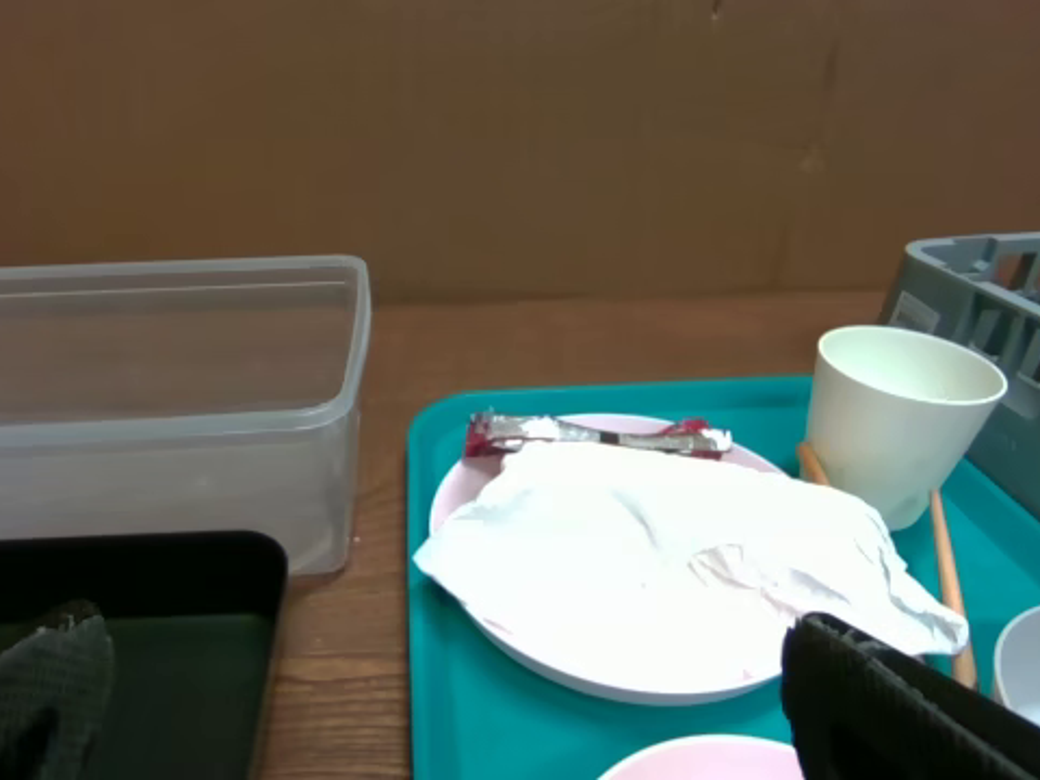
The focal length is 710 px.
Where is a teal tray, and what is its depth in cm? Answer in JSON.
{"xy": [503, 726], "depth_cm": 26.4}
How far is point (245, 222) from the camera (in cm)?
58.2
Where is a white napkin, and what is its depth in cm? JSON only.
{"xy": [644, 560], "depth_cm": 29.6}
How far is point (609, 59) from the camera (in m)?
0.522
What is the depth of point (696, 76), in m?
0.530
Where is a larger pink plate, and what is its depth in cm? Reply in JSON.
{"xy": [460, 484], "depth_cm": 35.8}
